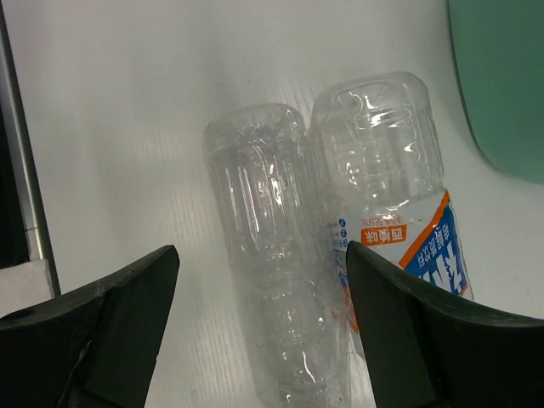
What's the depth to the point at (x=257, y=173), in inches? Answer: About 9.2 in from the camera.
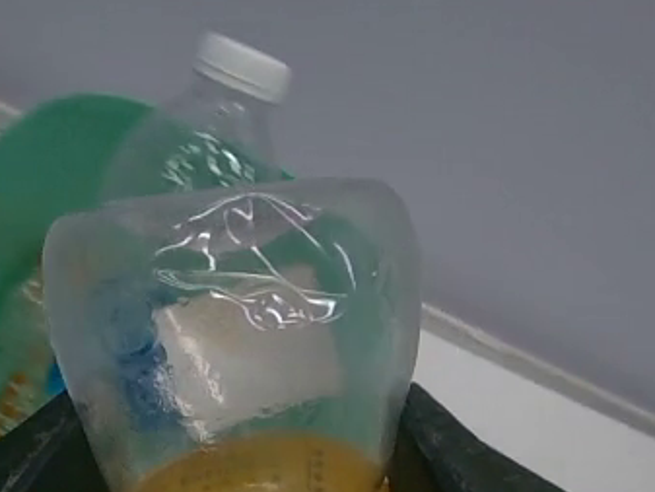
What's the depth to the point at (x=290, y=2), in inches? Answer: About 23.2 in from the camera.
